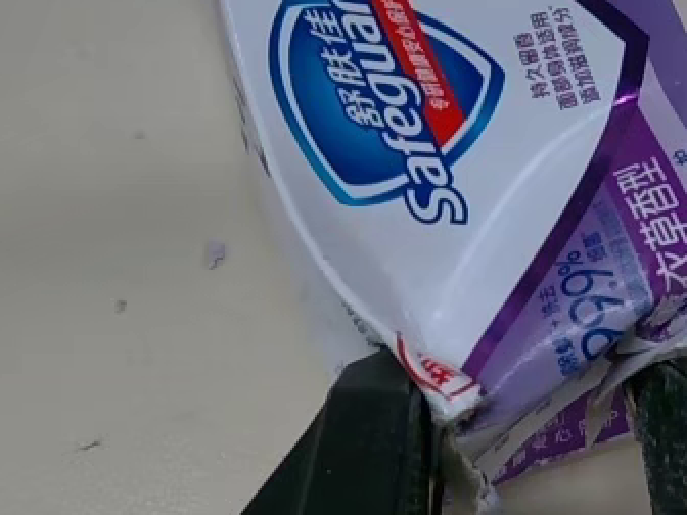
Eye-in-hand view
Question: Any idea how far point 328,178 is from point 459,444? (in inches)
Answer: 1.4

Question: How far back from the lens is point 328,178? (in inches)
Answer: 4.0

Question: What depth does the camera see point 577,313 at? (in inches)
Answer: 3.5

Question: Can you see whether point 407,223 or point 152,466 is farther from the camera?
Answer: point 152,466

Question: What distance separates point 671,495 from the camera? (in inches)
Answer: 3.2

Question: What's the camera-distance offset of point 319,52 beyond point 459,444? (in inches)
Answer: 0.8

